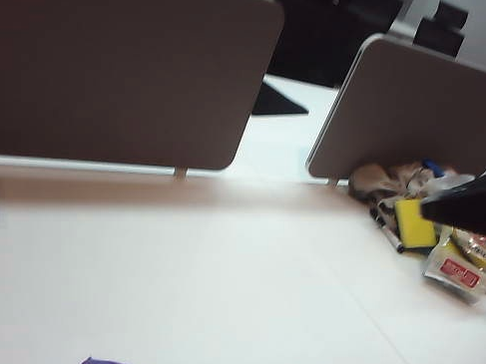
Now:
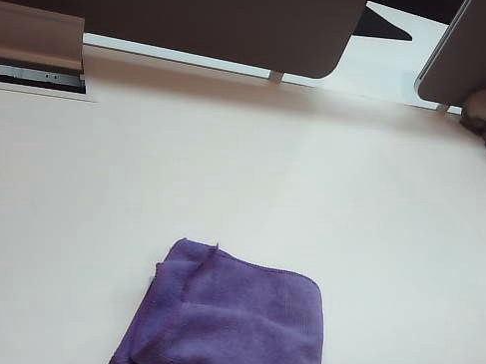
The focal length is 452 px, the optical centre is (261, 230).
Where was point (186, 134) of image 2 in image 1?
[93, 246]
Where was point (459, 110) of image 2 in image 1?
[347, 182]
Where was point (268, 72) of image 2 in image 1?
[173, 169]
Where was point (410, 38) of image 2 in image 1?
[306, 111]
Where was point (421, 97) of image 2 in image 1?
[312, 175]
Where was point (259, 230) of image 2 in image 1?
[161, 335]
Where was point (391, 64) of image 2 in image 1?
[289, 142]
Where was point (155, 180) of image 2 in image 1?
[63, 299]
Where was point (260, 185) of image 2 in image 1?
[163, 288]
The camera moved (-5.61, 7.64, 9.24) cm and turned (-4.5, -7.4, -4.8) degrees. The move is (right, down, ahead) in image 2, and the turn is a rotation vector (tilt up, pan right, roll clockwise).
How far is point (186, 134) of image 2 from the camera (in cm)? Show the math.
In image 1: (93, 246)
Lens distortion: small
Without the rotation = (93, 246) rotated by (4.5, 7.4, 4.8) degrees = (157, 199)
Parallax in y = 199 - 134 = 65 px
Pixels from centre = 199 - 230 = -31 px
Depth = (focal length · move down - pixels from centre · move ahead) / parallax = (452 · 7.64 - (-31) · 9.24) / 65 = (3453.28 - (-286.44)) / 65 = 3739.72 / 65 = 57.5 cm
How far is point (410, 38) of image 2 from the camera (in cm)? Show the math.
In image 1: (306, 111)
Lens distortion: small
Without the rotation = (306, 111) rotated by (4.5, 7.4, 4.8) degrees = (380, 76)
Parallax in y = 76 - 38 = 38 px
Pixels from centre = 76 - 230 = -154 px
Depth = (focal length · move down - pixels from centre · move ahead) / parallax = (452 · 7.64 - (-154) · 9.24) / 38 = (3453.28 - (-1422.96)) / 38 = 4876.24 / 38 = 128.3 cm
